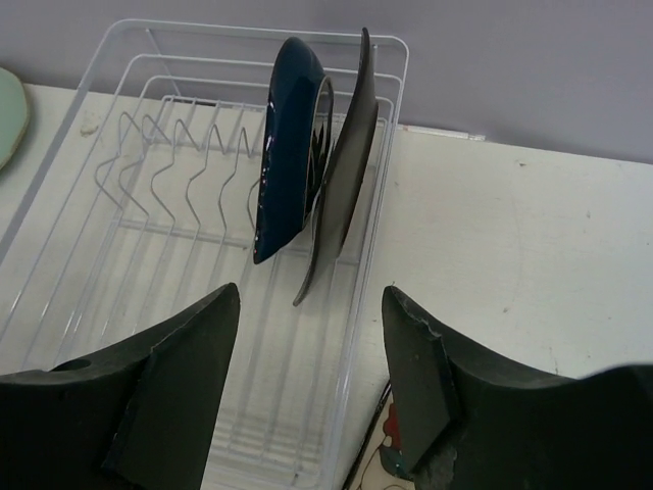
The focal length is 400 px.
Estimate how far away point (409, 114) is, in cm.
44.3
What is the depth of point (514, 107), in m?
0.392
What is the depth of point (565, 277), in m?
0.378
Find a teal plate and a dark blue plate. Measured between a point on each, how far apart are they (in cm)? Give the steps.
Teal plate: at (14, 117), depth: about 48.6 cm
Dark blue plate: at (300, 99), depth: about 29.7 cm
Offset across the image: about 36.8 cm
Depth offset = 48.6 - 29.7 = 18.9 cm
Distance = sqrt(offset across the image^2 + depth offset^2) = sqrt(36.8^2 + 18.9^2) = 41.4 cm
